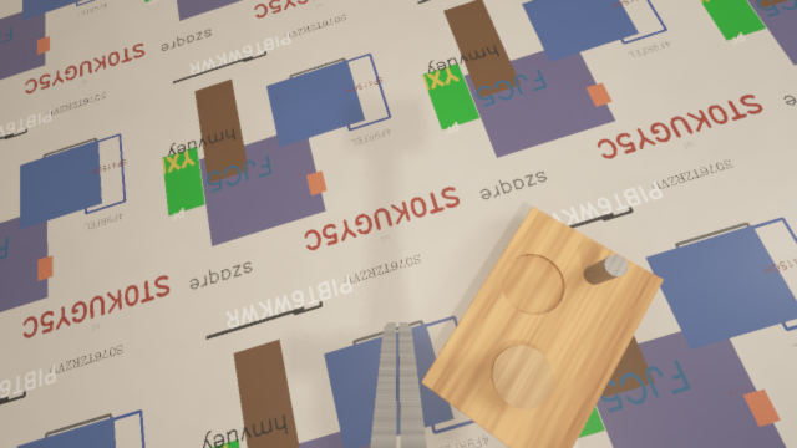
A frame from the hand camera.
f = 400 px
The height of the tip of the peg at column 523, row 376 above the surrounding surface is 0.7 cm.
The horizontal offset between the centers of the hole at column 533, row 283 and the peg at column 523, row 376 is 4.9 cm.
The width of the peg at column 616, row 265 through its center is 1.1 cm.
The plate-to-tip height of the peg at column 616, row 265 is 3.1 cm.
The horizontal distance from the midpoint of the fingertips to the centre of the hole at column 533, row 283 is 6.6 cm.
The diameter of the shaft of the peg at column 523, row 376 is 3.0 cm.
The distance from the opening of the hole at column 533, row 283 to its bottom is 0.4 cm.
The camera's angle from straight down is 17 degrees.
